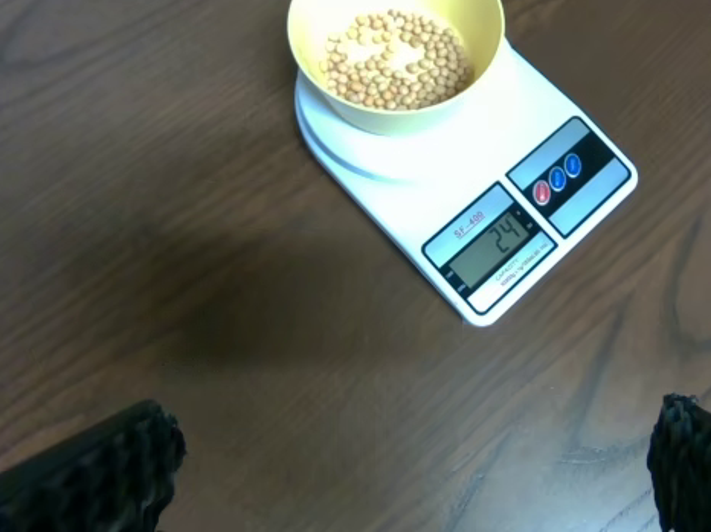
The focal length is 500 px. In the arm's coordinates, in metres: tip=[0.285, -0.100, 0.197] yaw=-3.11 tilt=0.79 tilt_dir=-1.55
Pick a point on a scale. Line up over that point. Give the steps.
Scale: at (537, 211)
Going straight down, the gripper lands at: (413, 430)
Error right in the picture: about 0.076 m
Error up in the picture: about 0.131 m
Picture right, in the arm's axes = (cos(yaw), sin(yaw)) = (cos(-3.11), sin(-3.11)) = (-1.000, -0.032)
Picture up, in the arm's axes = (-sin(yaw), cos(yaw)) = (0.032, -1.000)
Move = error right * picture right + error up * picture up = 0.076 * (-1.000, -0.032) + 0.131 * (0.032, -1.000) = (-0.072, -0.133) m
Goal = tip + move = (0.285, -0.100) + (-0.072, -0.133) = (0.213, -0.233) m
Length of the move = sqrt((-0.072)^2 + (-0.133)^2) = 0.151 m
Lined up already (within 0.02 m)? 0.151 >= 0.02, so no
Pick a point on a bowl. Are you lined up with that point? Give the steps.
Bowl: at (385, 118)
Going straight down, the gripper lands at: (413, 430)
Error right in the picture: about -0.016 m
Error up in the picture: about 0.155 m
Picture right, in the arm's axes = (cos(yaw), sin(yaw)) = (cos(-3.11), sin(-3.11)) = (-1.000, -0.032)
Picture up, in the arm's axes = (-sin(yaw), cos(yaw)) = (0.032, -1.000)
Move = error right * picture right + error up * picture up = -0.016 * (-1.000, -0.032) + 0.155 * (0.032, -1.000) = (0.021, -0.154) m
Goal = tip + move = (0.285, -0.100) + (0.021, -0.154) = (0.306, -0.254) m
Length of the move = sqrt(0.021^2 + (-0.154)^2) = 0.155 m
Lined up (within 0.02 m)? 0.155 >= 0.02, so no
